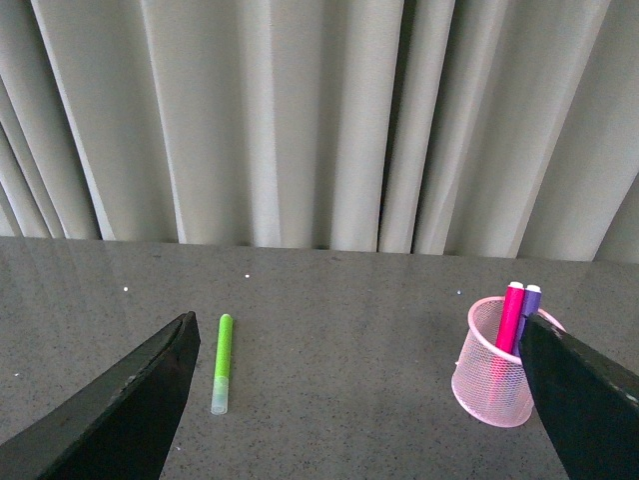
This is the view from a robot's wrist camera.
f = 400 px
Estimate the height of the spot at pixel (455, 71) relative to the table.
approx. 28.8 cm
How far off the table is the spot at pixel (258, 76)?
approx. 26.8 cm
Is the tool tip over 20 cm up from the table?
yes
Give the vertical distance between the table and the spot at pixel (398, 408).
approx. 0.0 cm
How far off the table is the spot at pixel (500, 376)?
approx. 6.6 cm
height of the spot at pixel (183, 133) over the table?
approx. 18.9 cm
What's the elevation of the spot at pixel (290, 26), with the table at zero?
approx. 32.9 cm
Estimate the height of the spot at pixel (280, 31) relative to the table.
approx. 32.3 cm
